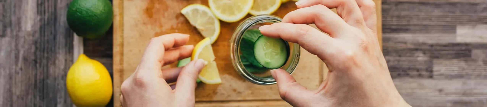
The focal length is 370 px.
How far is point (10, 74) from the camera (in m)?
0.508
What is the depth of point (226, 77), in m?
0.504
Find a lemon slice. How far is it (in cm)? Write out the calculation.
Position in the image: (209, 58)
Endpoints: (201, 40), (213, 83)
Apparent size = sqrt((213 - 201)^2 + (83 - 40)^2) = 45 px
Physical size: about 5.7 cm
Distance from the camera = focal length * physical size / apparent size = 370 * 5.7 / 45 = 46.9 cm
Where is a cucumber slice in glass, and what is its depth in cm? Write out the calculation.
Position in the image: (271, 52)
Endpoints: (253, 45), (288, 57)
Apparent size = sqrt((288 - 253)^2 + (57 - 45)^2) = 37 px
Physical size: about 3.9 cm
Distance from the camera = focal length * physical size / apparent size = 370 * 3.9 / 37 = 39.0 cm
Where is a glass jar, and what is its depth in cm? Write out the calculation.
Position in the image: (249, 68)
Endpoints: (241, 22), (275, 83)
Apparent size = sqrt((275 - 241)^2 + (83 - 22)^2) = 70 px
Physical size: about 8.3 cm
Distance from the camera = focal length * physical size / apparent size = 370 * 8.3 / 70 = 43.9 cm
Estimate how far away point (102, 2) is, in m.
0.456
